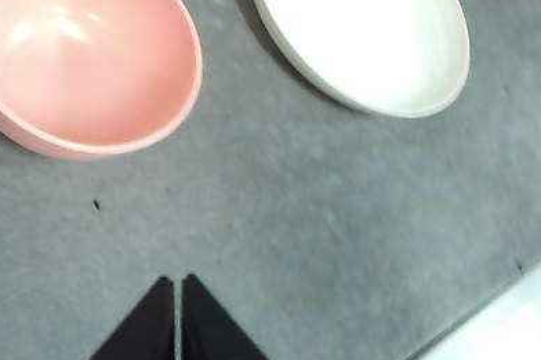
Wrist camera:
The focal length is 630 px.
Operator: To push the white plate near x=356, y=2 off the farther of the photo's left and right edges, which side of it do I poke, left or right?
Robot: right
Operator: To get the white plate near x=356, y=2 centred in the shot as soon as possible, should the camera turn left or right?
Robot: right
Operator: Suppose the bowl near x=77, y=40 gets nudged to the right in the picture; would it end up more centred?
Robot: yes
